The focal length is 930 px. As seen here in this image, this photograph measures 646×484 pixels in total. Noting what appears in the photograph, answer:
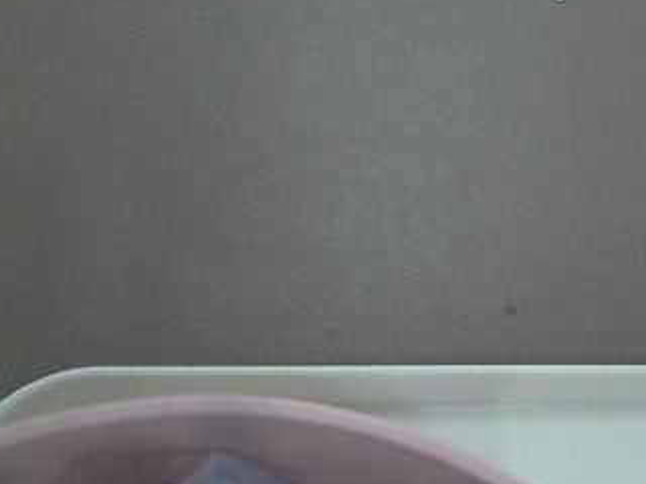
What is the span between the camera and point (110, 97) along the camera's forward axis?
30.4 cm

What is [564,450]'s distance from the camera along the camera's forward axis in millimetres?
258

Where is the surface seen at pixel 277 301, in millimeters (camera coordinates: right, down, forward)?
(-13, 18, 277)

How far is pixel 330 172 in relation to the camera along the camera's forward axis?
29.6 cm

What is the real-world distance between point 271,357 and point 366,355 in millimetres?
27

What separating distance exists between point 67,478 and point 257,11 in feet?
0.629

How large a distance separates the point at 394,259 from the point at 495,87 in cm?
7.4

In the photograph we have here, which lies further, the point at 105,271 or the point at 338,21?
the point at 338,21

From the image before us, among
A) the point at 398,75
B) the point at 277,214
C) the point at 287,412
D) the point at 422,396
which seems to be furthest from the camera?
the point at 398,75

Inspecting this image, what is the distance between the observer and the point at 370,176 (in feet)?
0.972

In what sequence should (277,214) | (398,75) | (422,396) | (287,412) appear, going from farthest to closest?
(398,75)
(277,214)
(422,396)
(287,412)

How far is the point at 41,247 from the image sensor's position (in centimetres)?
28.1

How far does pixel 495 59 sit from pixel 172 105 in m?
0.108

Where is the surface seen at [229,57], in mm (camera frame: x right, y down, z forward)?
(-30, -59, 312)

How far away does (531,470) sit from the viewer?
255 mm

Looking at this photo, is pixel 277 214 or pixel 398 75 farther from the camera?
pixel 398 75

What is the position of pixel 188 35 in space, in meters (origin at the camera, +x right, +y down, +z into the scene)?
(-0.042, -0.067, 0.315)

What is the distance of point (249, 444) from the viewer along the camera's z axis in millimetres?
170

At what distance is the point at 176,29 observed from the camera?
12.44 inches

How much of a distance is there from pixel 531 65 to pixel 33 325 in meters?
0.179

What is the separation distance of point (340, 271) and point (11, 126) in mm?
108

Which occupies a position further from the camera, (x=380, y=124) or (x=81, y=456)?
(x=380, y=124)

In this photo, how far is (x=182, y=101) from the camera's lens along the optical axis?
0.304 m
